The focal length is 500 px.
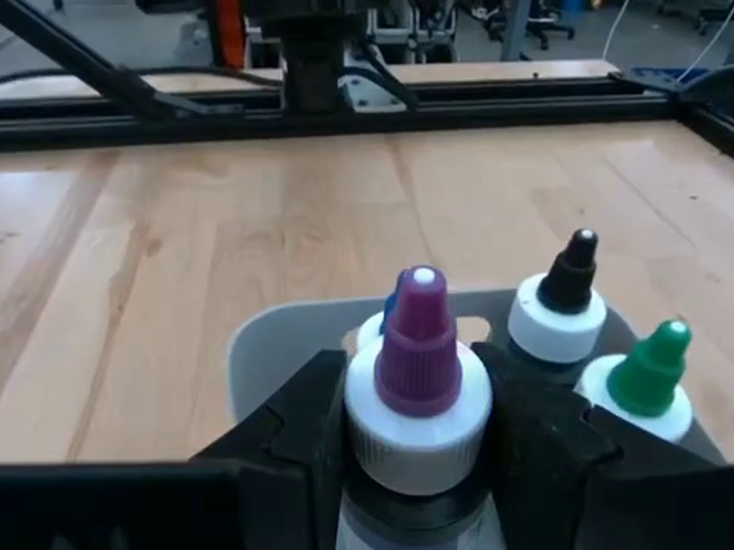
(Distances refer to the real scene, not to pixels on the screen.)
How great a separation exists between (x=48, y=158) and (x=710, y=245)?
0.517 meters

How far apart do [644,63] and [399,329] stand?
3.299 meters

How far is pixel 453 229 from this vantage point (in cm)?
34.9

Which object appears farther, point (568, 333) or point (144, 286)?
point (144, 286)

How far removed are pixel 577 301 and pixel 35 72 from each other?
60.7cm

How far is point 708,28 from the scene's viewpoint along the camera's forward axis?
10.673ft

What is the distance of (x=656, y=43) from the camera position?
3036mm

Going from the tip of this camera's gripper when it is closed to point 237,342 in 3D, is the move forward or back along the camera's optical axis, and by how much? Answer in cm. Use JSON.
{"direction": "forward", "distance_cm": 5.5}

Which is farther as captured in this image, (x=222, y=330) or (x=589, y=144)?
(x=589, y=144)

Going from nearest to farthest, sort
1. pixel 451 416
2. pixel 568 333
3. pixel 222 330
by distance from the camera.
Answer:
1. pixel 451 416
2. pixel 568 333
3. pixel 222 330

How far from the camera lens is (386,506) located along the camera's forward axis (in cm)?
8.7

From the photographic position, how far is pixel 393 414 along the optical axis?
0.269ft

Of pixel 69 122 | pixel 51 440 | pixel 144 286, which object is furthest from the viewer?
pixel 69 122

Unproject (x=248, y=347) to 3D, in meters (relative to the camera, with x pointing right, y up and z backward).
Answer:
(-0.040, -0.024, -0.166)

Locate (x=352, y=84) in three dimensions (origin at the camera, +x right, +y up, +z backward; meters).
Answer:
(-0.014, 0.178, -0.467)

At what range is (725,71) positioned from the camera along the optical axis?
0.473 meters

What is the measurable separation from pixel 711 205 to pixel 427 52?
5.494 feet

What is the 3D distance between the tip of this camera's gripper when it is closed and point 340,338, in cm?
7.1

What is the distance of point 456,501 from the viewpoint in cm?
8.7

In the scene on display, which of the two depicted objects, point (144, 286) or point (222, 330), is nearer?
point (222, 330)

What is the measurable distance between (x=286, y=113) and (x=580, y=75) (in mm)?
336

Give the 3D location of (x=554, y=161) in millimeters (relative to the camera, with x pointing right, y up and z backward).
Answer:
(160, 97, -427)

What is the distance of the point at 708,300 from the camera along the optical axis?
29.9cm

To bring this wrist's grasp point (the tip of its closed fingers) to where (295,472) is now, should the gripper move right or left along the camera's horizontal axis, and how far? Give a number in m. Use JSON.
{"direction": "left", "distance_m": 0.018}

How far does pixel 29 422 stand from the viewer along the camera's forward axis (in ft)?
0.748

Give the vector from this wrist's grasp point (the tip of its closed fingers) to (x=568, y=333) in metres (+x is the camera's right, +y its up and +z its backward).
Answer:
(0.049, 0.002, -0.036)

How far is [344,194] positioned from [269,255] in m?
0.089
